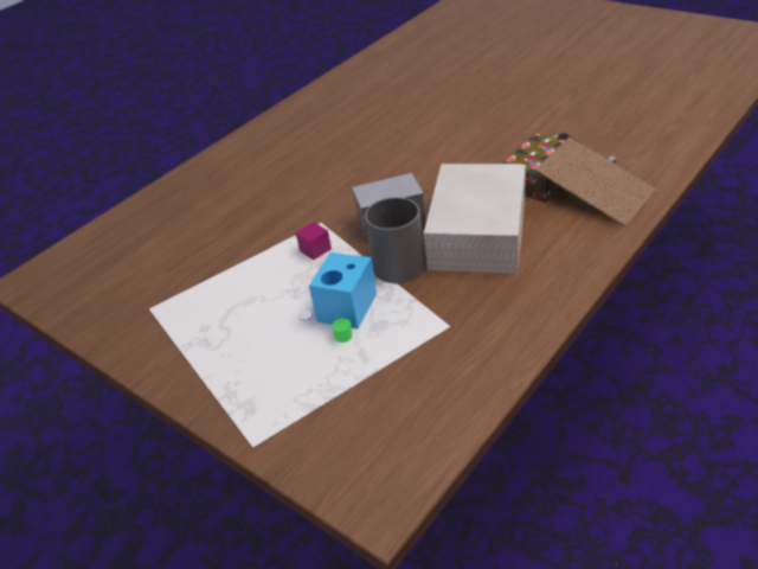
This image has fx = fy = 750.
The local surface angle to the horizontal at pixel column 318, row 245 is 90°.
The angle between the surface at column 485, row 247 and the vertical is 0°.
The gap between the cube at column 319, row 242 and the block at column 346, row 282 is 8.8cm.
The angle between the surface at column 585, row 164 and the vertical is 71°.
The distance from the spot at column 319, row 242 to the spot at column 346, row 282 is 18.4cm.
